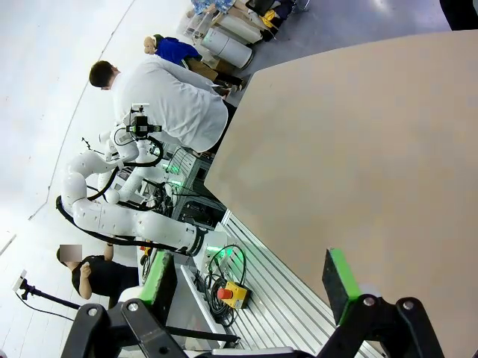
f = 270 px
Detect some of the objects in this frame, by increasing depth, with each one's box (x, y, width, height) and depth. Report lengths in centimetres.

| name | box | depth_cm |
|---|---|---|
| yellow emergency stop box | [218, 281, 33, 28] | 85.9 |
| white cylindrical bin | [201, 28, 51, 41] | 329.7 |

